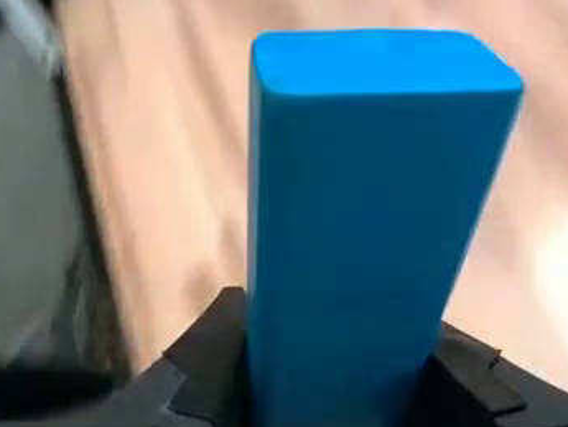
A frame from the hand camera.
Given the long plain blue block at (372, 234) and pixel (150, 307), the farther one from the lens is pixel (150, 307).
Given pixel (116, 262) and pixel (409, 375), the farther one from the lens is pixel (116, 262).
Given pixel (417, 23) and pixel (423, 106), the farther one from the lens is pixel (417, 23).
